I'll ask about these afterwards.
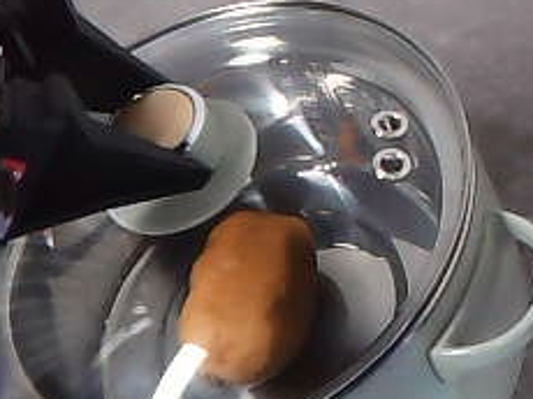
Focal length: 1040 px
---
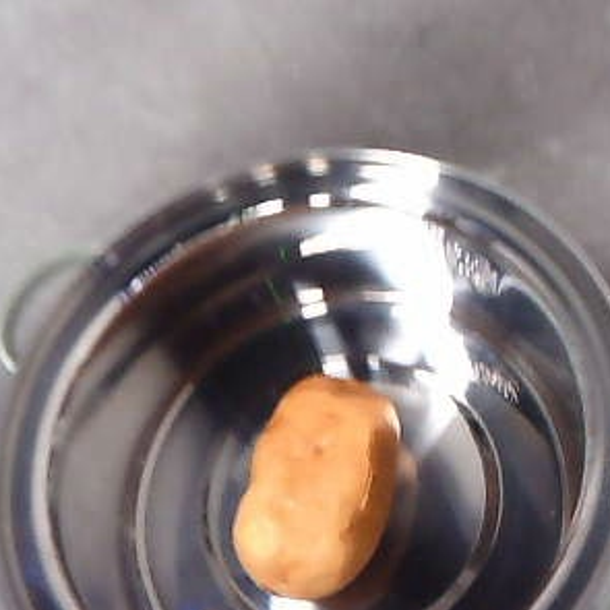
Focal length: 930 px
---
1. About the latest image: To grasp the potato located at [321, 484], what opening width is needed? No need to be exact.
2 inches
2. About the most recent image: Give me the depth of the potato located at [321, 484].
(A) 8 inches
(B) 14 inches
(B)
